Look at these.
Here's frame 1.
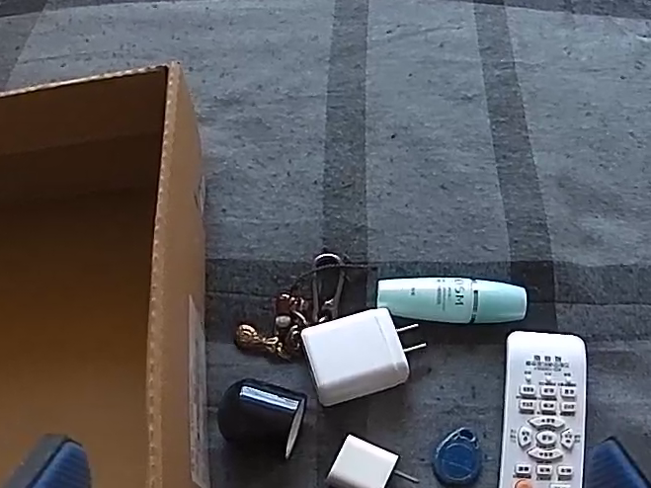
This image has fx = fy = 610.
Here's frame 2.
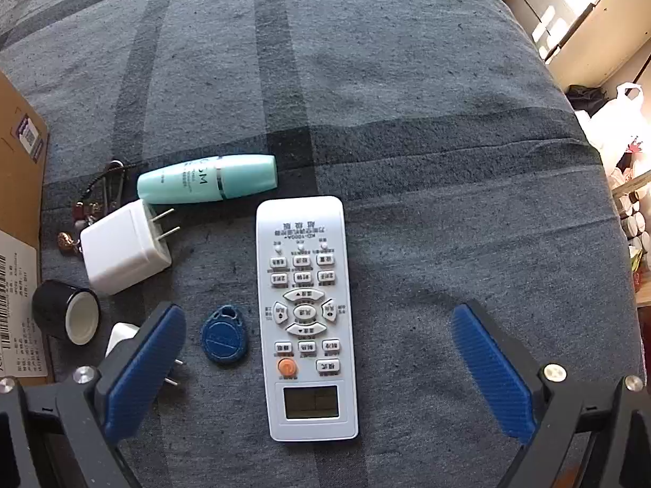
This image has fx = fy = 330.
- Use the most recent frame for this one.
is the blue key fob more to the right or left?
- Left.
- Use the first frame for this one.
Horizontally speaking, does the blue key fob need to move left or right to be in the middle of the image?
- Left.
